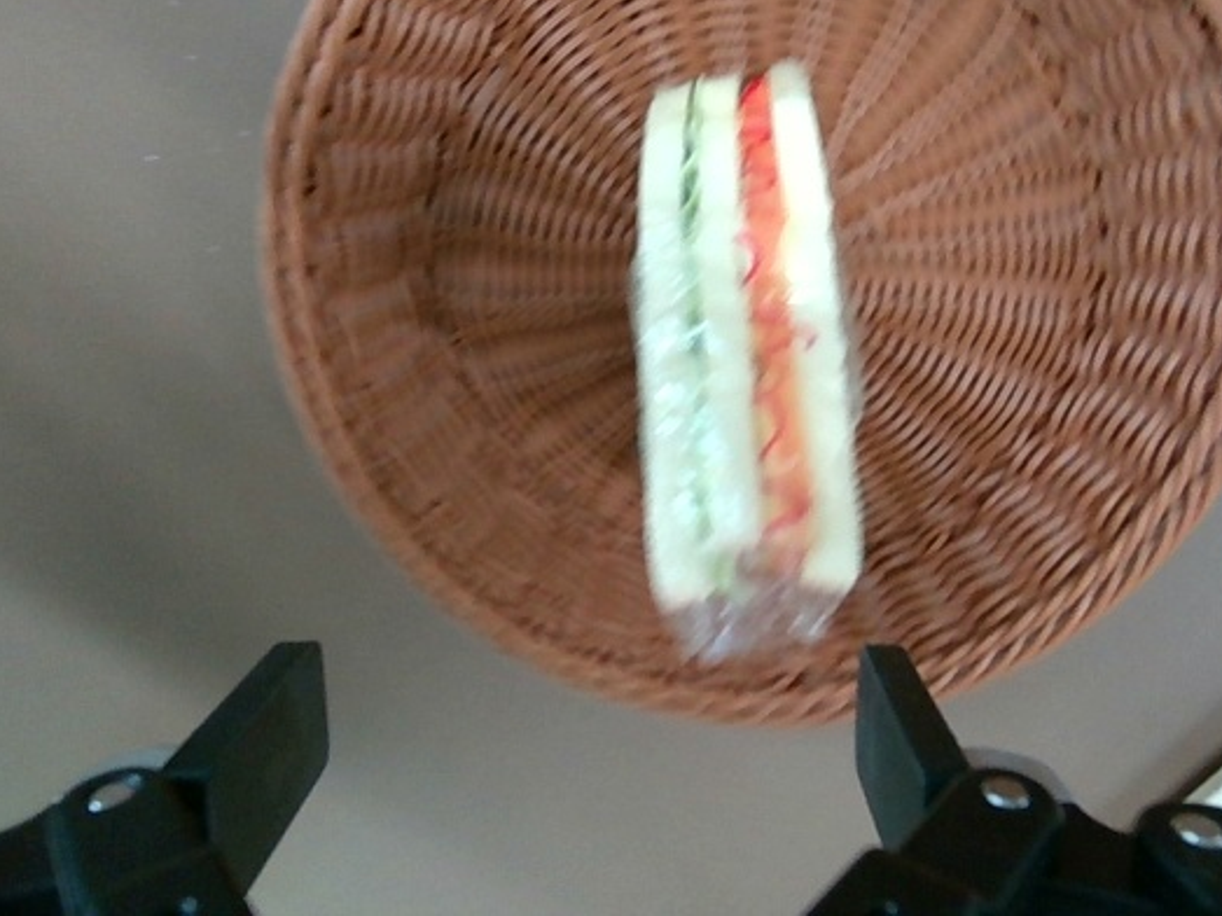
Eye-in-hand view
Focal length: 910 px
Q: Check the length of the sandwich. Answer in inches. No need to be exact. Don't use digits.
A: Six inches.
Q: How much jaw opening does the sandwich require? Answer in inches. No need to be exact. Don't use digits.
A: Two inches.
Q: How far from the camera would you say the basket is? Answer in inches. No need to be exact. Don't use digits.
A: Twelve inches.
